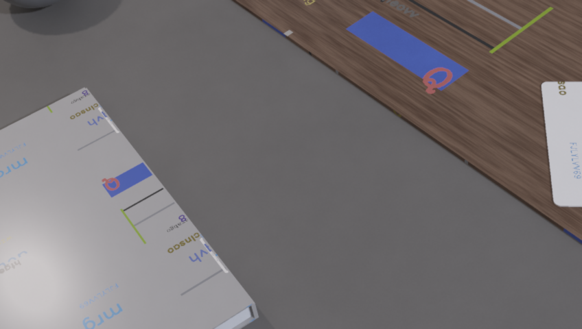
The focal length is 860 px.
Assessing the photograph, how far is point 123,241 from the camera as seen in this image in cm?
41.7

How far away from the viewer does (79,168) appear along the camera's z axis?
0.452 metres

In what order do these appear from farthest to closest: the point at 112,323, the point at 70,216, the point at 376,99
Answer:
the point at 376,99, the point at 70,216, the point at 112,323

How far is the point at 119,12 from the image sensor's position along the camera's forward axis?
0.558 metres

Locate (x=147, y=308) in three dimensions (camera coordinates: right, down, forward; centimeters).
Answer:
(-6.5, 6.6, 39.0)

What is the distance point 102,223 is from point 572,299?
0.738 ft

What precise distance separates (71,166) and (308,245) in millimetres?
135

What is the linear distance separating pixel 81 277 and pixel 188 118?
12.1cm

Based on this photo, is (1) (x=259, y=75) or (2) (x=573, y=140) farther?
(1) (x=259, y=75)

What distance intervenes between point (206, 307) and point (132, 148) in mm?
113

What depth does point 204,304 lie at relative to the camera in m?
0.388

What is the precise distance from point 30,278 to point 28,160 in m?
0.079

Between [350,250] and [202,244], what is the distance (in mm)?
71

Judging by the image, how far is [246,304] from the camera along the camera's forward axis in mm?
385

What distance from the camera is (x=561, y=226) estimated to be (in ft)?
1.337

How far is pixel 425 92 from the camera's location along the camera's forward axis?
0.476m

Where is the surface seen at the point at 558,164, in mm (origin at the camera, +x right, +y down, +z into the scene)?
(134, 0, 430)

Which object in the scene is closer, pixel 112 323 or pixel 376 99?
pixel 112 323

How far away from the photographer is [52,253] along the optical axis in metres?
0.417

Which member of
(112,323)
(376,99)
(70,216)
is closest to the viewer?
(112,323)

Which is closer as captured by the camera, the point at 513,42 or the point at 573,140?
the point at 573,140

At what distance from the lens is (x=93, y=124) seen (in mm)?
473

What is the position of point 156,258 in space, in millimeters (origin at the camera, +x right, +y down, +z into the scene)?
(-64, 45, 408)
